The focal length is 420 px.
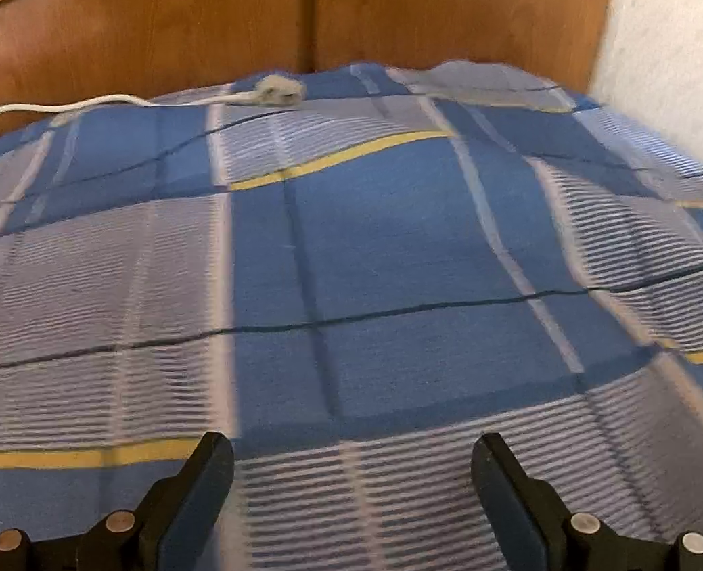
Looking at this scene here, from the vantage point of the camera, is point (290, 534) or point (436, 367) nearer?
point (290, 534)

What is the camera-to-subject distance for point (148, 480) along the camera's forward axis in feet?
0.345

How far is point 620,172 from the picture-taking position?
0.930 feet

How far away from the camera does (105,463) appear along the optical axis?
0.108 metres

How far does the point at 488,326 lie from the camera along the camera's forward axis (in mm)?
157

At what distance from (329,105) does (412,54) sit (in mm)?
170

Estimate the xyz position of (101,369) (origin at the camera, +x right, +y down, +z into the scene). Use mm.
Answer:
(-94, 30, 134)

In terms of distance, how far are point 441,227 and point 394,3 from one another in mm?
316

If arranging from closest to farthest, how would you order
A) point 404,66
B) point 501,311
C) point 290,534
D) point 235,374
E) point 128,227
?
1. point 290,534
2. point 235,374
3. point 501,311
4. point 128,227
5. point 404,66

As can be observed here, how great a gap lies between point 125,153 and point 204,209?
103mm

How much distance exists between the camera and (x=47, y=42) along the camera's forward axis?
0.947ft

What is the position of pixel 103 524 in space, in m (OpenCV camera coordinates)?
(-0.050, 0.046, 0.062)

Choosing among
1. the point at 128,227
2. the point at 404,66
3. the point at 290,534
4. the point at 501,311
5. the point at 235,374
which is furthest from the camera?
the point at 404,66

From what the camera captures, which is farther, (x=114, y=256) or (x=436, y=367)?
(x=114, y=256)

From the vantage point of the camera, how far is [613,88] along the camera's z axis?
43.2cm

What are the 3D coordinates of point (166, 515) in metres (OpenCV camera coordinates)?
(-0.038, 0.046, 0.069)

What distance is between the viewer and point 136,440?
0.115 m

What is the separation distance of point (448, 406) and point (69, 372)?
142 millimetres

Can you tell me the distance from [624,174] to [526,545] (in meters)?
0.320

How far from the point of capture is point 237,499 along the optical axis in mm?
104

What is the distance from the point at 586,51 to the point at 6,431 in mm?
661

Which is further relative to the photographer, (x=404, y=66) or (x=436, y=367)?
(x=404, y=66)

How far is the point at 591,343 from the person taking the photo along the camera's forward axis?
0.150 metres
